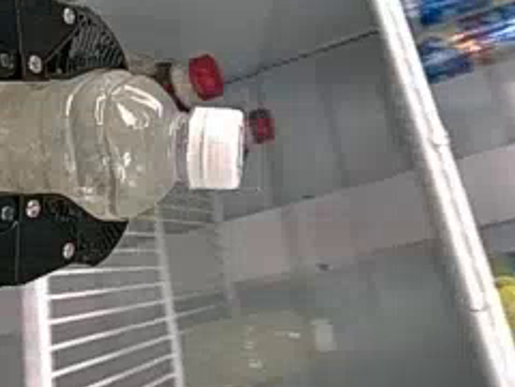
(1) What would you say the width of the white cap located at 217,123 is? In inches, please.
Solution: 0.7 in
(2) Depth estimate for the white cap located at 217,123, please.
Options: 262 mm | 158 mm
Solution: 158 mm
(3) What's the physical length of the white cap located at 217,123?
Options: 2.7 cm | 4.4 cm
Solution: 2.7 cm
